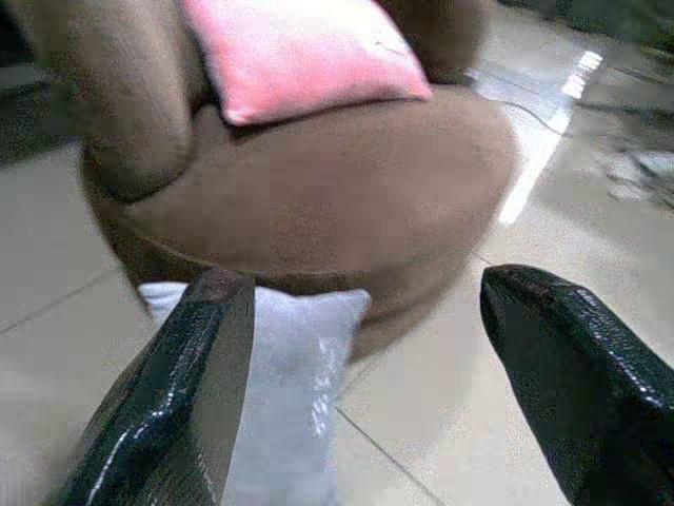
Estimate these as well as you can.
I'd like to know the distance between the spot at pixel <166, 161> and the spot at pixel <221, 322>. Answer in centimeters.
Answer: ~53.3 centimeters
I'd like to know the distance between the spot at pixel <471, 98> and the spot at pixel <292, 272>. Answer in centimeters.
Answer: ~57.2 centimeters
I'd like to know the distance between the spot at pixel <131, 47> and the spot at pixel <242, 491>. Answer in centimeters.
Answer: ~52.8 centimeters
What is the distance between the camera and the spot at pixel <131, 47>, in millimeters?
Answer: ~483 millimeters
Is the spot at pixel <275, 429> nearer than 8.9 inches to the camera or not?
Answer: no
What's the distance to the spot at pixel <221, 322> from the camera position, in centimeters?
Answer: ~7.1 centimeters
